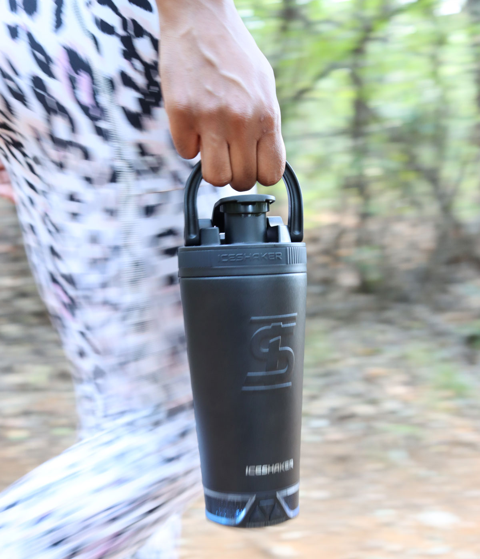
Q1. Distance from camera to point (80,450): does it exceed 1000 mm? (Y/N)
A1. N

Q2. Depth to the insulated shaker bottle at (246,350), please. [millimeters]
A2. approx. 714 mm

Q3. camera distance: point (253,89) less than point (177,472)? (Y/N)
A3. Y

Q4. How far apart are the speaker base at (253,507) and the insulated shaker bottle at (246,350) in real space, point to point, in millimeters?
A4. approx. 121 mm

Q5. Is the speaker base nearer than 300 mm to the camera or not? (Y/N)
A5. N

